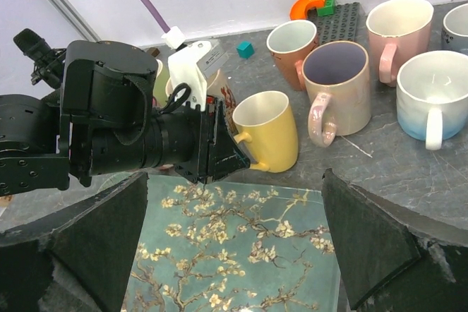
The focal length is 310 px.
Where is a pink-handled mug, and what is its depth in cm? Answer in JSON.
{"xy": [335, 70], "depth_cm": 43.7}
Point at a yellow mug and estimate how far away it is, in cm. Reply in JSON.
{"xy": [267, 107], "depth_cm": 43.1}
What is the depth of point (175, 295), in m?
0.416
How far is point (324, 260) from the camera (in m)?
0.374
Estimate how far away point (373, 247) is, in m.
0.094
